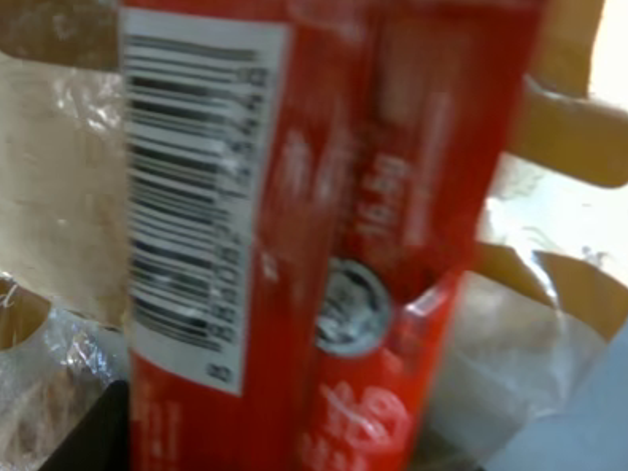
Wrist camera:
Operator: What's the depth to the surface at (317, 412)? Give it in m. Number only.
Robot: 0.063
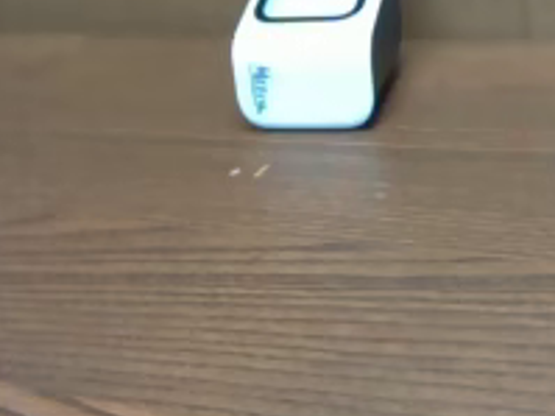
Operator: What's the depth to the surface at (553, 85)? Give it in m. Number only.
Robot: 0.558
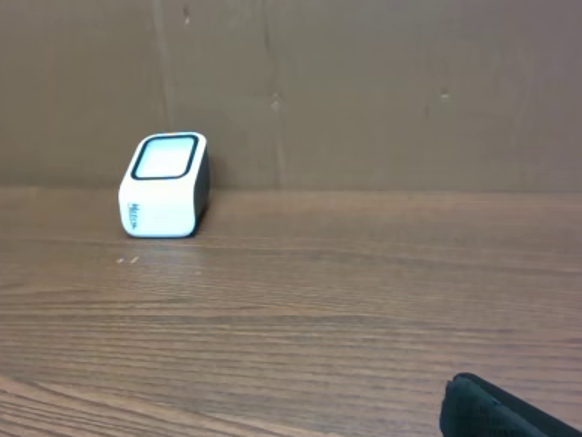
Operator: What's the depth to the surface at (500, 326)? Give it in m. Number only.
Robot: 0.397
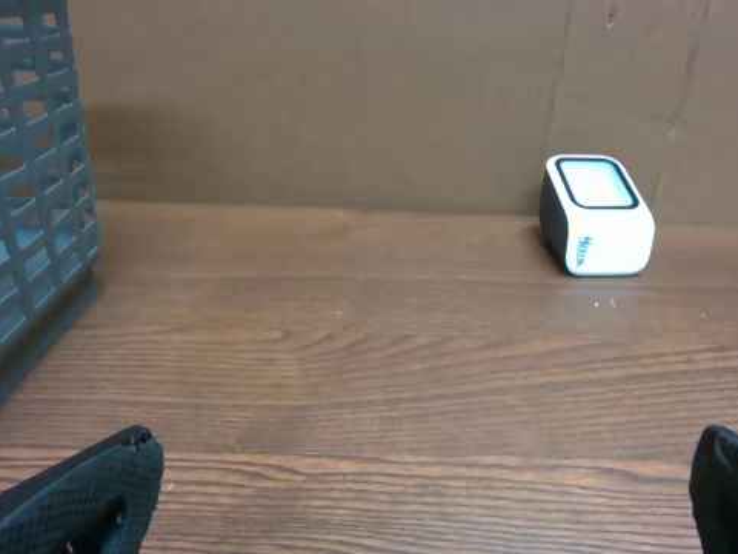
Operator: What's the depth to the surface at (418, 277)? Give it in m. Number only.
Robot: 0.484
